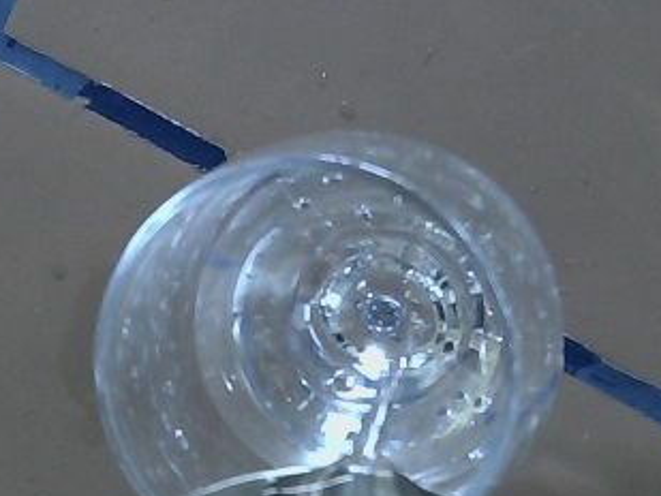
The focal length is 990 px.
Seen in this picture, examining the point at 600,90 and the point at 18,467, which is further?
the point at 18,467

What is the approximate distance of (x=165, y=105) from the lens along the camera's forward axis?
350 millimetres

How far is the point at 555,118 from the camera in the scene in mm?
327

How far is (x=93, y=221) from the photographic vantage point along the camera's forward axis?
35.6 cm

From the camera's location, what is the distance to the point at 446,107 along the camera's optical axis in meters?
0.333

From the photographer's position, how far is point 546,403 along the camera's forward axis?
1.072 feet

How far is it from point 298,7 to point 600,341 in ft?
0.482

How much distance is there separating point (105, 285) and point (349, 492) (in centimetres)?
16.6

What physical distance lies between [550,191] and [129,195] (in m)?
0.143

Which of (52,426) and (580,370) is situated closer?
(580,370)

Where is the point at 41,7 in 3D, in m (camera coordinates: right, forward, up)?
(-0.103, 0.358, 0.085)

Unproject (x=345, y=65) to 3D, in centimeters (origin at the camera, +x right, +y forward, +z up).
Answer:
(0.4, 33.9, 6.0)

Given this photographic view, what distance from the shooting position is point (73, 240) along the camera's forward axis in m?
0.358

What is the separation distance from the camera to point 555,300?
327mm

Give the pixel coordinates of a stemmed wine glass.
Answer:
(324, 321)

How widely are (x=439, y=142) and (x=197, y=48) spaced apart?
0.089 m

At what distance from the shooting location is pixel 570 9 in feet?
1.069
